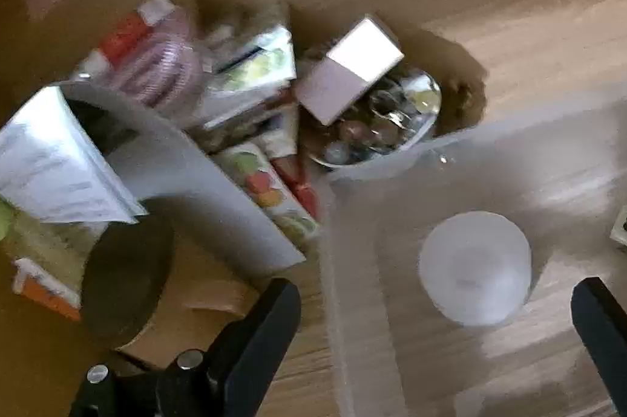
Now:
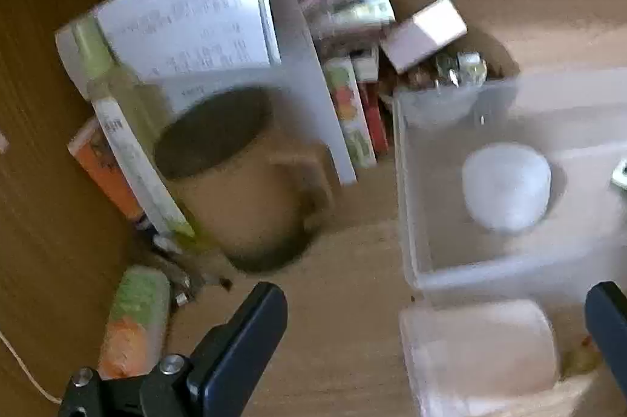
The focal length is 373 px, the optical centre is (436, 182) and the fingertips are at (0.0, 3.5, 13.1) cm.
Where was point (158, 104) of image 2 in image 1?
[77, 234]
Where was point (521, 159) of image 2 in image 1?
[491, 235]
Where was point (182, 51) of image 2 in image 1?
[57, 205]
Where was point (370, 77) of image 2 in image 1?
[286, 152]
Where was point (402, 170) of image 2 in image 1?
[332, 304]
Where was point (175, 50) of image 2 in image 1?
[52, 203]
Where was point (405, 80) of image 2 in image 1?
[336, 134]
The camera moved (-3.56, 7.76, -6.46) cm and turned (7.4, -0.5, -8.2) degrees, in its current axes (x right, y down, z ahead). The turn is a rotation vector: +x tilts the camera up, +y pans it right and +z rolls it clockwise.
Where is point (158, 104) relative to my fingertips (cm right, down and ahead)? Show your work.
Match in image 1: (77, 234)
Lens distortion: too large to triangulate
Depth ≈ 22.3 cm
Right of the camera ≈ -21.3 cm
Down from the camera ≈ -6.0 cm
Offset = (right, down, depth) - fingertips = (-21.3, -6.0, 22.3) - (0.0, 3.5, 13.1) = (-21.3, -9.5, 9.2) cm
Would closing now pinch that exact spot? no
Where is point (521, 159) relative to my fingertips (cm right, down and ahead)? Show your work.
Match in image 1: (491, 235)
Lens distortion: small
With the camera's turn undone = (491, 235) rotated by (-7.4, 0.5, 8.2) degrees = (484, 293)
Parallax in y = 293 - 159 = 134 px
Pixels from centre = 293 - 182 = 111 px
Depth = (focal length * move down - pixels from centre * move ahead) / parallax = (373 * 7.76 - 111 * (-6.46)) / 134 = (2894.48 - (-717.06)) / 134 = 3611.54 / 134 = 27.0 cm
Right of the camera = (x - centre x) * depth / focal length = (521 - 436) * 27.0 / 373 = 6.2 cm
Down from the camera = (y - centre y) * depth / focal length = (159 - 182) * 27.0 / 373 = -1.7 cm
Offset = (right, down, depth) - fingertips = (6.2, -1.7, 27.0) - (0.0, 3.5, 13.1) = (6.2, -5.2, 13.9) cm
Would closing now pinch that exact spot? no
